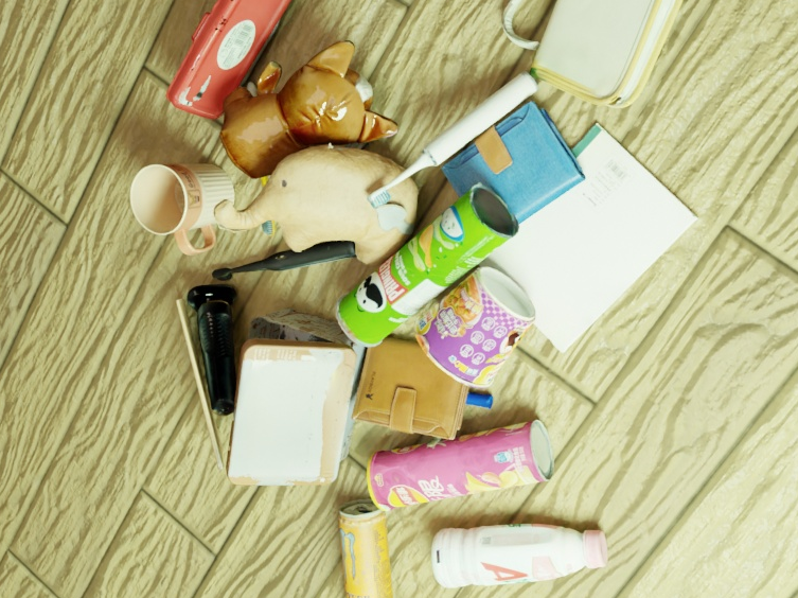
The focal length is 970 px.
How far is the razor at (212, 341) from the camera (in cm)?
121.3
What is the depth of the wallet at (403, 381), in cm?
113.7
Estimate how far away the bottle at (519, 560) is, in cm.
111.1
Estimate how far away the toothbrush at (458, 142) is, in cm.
105.1
